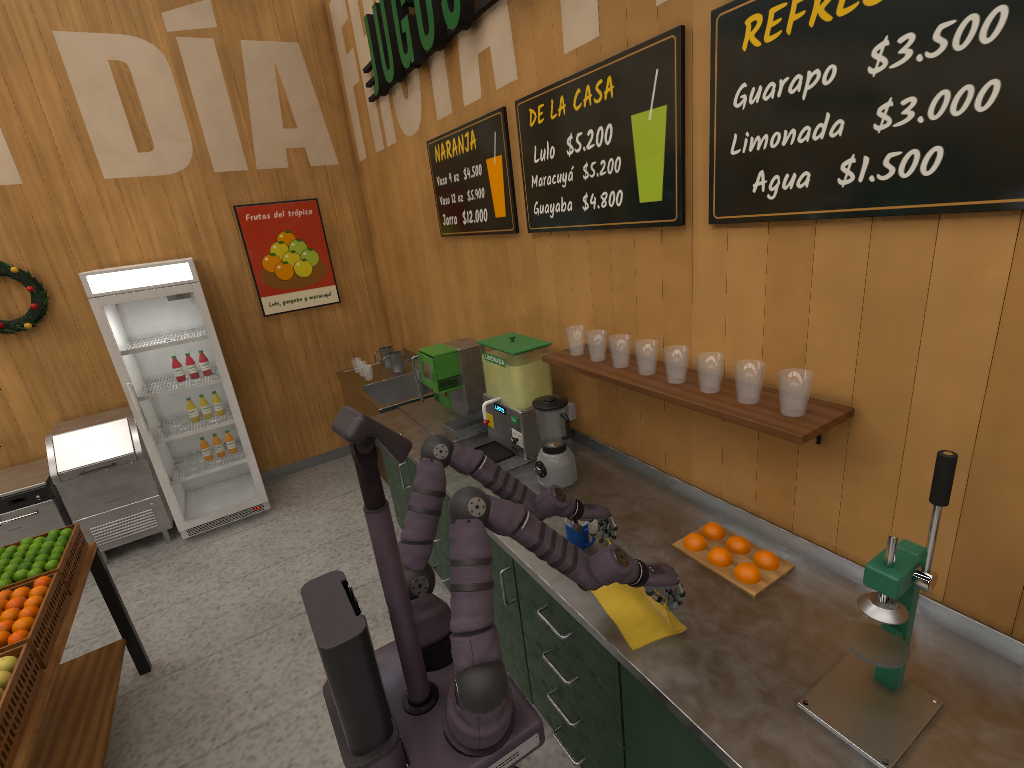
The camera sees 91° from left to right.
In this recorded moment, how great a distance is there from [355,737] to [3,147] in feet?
13.82

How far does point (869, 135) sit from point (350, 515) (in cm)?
366.3

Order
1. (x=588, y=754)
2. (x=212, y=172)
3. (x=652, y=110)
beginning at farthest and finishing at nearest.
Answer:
(x=212, y=172) → (x=588, y=754) → (x=652, y=110)

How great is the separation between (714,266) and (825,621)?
3.406 feet

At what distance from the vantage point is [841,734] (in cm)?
104.5

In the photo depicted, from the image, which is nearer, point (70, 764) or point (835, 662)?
point (835, 662)

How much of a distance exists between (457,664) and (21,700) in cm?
143.9

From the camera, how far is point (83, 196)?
341.5 cm

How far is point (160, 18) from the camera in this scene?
3.42 metres

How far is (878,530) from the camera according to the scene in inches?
53.38

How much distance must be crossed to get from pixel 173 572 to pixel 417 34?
11.900 ft

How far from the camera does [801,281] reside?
1355 mm

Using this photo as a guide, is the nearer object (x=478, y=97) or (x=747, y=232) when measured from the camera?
(x=747, y=232)

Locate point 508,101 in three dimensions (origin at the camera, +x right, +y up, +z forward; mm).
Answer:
(-16, 1256, 2243)

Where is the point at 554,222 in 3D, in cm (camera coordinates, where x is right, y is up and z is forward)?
(18.2, 69.2, 216.0)

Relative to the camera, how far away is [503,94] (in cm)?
226.1

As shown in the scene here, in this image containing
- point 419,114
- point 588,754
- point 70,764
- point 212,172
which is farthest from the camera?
point 212,172

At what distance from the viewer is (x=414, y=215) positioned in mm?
3497

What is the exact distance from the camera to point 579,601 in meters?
1.49

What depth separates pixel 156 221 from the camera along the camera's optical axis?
11.969 feet

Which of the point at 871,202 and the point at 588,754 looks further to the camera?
the point at 588,754

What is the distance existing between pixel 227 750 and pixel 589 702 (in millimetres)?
1642

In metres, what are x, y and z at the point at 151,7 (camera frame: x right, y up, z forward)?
(-2.418, 2.525, 3.383)
